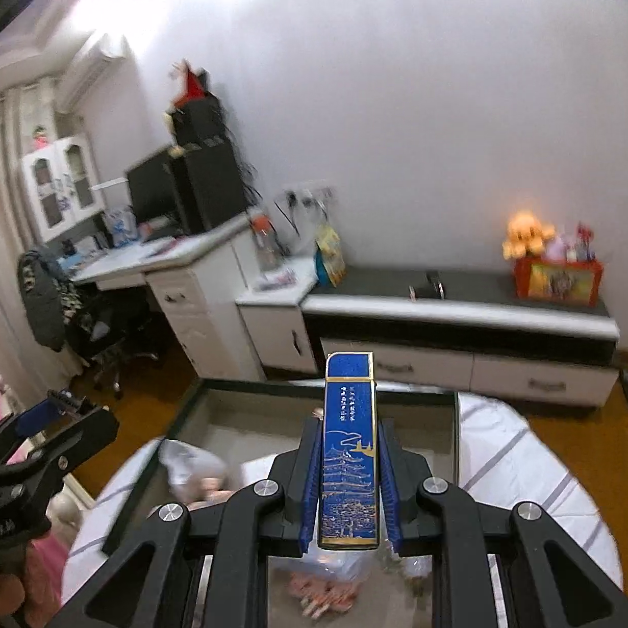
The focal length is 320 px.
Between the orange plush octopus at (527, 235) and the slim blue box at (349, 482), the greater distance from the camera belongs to the orange plush octopus.
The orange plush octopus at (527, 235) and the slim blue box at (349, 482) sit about 43 inches from each other.
